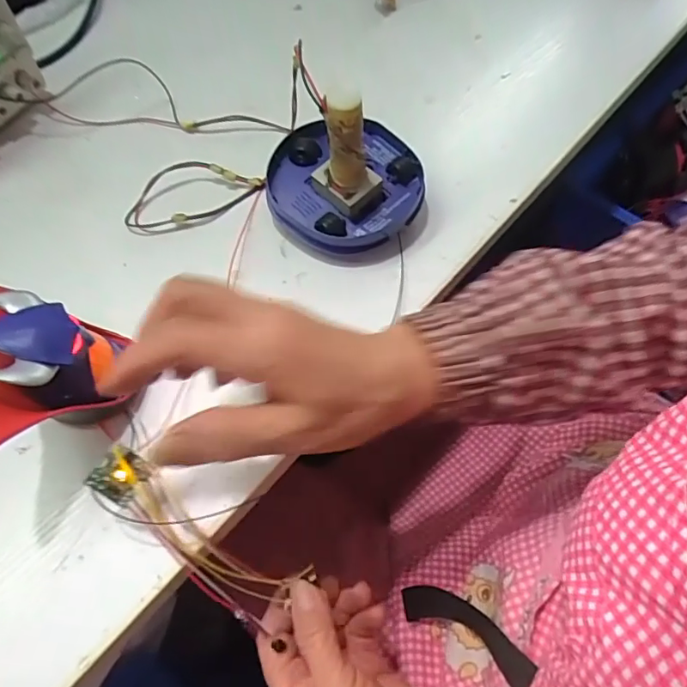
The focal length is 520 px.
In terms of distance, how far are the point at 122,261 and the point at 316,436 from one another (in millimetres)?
230

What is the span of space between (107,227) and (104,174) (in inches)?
2.15

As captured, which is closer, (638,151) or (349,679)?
(349,679)

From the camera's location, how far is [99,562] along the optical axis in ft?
0.899

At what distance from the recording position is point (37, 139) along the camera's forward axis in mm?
431

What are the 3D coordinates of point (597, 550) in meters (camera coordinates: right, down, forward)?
(0.106, 0.086, 0.219)

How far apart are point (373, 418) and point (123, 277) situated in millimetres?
234

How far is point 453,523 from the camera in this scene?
1.496ft

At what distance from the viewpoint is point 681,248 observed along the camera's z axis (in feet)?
0.907

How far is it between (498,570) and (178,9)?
65.1 centimetres

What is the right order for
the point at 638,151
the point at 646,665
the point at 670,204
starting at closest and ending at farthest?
the point at 646,665
the point at 670,204
the point at 638,151

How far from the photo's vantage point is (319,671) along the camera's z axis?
272 mm

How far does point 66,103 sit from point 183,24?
234 millimetres

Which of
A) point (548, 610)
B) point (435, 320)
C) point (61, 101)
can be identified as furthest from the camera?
point (61, 101)

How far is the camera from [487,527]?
43.0 cm

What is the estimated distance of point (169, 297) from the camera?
0.746 feet

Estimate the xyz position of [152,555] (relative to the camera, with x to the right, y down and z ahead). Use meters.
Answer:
(-0.100, 0.111, 0.274)

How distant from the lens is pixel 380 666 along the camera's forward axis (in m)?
0.318

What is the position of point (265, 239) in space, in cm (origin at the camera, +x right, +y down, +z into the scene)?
(-5.6, -7.6, 38.0)

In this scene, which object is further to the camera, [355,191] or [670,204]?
[670,204]

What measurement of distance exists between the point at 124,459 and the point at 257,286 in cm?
14.7

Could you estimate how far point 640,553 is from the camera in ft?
0.648
